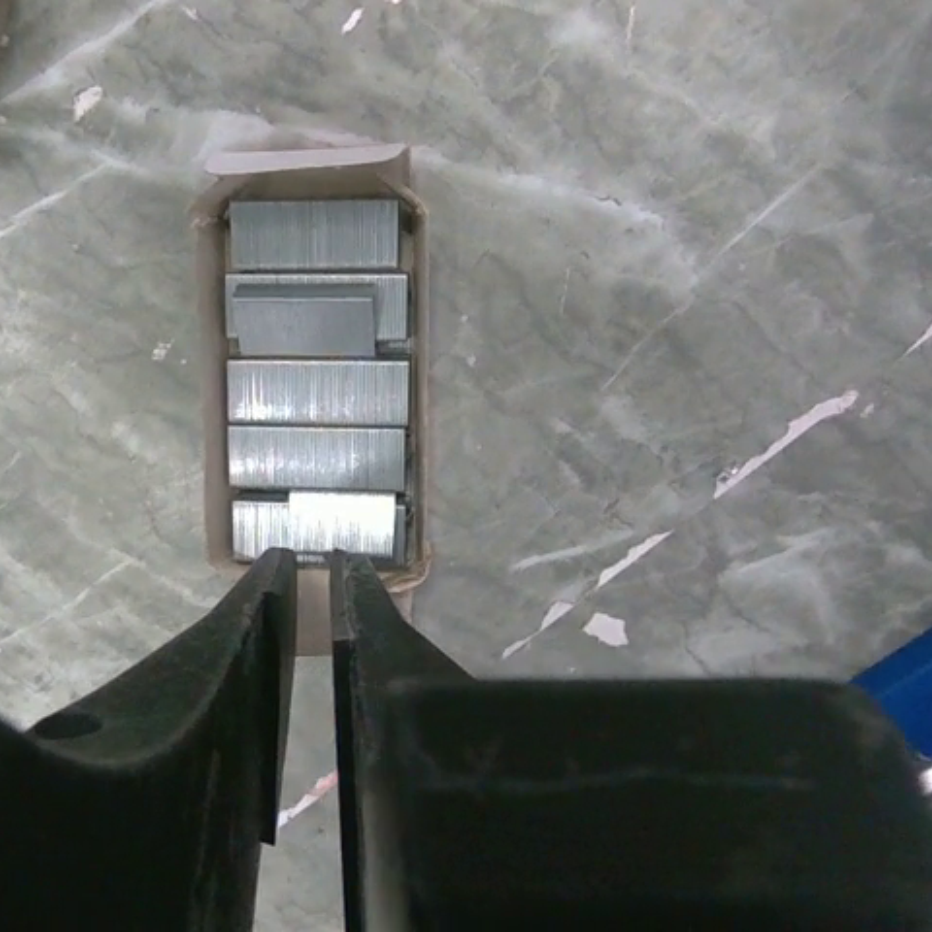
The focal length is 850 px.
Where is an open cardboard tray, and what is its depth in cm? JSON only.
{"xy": [212, 389], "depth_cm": 16.8}
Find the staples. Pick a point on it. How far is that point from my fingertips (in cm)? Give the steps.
Where the fingertips would meet: pixel (312, 568), depth ≈ 14.9 cm
Staples: pixel (317, 395), depth ≈ 15.8 cm
Ahead = object depth - fingertip depth = 15.8 - 14.9 = 0.9 cm
Right of the fingertips ≈ 0.0 cm
Down from the fingertips ≈ -3.1 cm
Total distance = √(ahead² + right² + down²) = √(0.9² + 0.0² + (-3.1)²) = 3.2 cm
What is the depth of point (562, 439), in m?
0.162
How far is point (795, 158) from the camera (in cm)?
14.6
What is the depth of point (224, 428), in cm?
16.9
